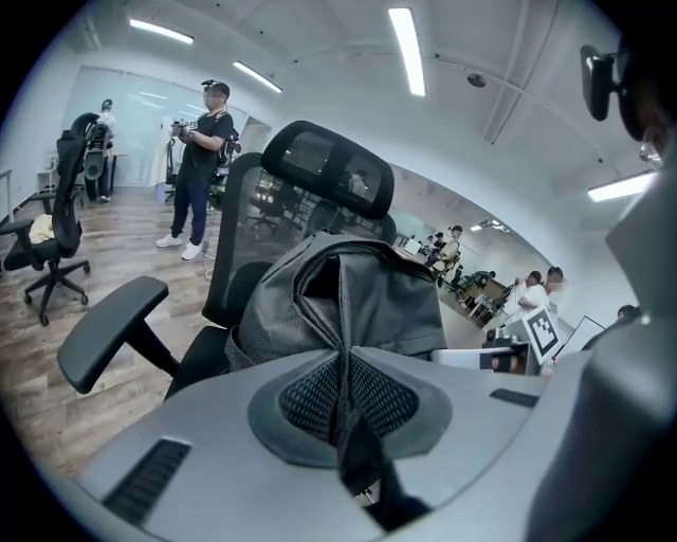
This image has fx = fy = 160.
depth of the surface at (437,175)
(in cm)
Roughly 241.8 centimetres
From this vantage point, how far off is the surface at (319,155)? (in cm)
Roughly 31.7 centimetres
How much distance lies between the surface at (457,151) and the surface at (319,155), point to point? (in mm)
Roughly 3384 millimetres
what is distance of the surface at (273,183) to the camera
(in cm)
Roughly 33.1 centimetres
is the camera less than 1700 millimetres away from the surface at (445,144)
No
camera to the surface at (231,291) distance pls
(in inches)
Roughly 14.8 inches
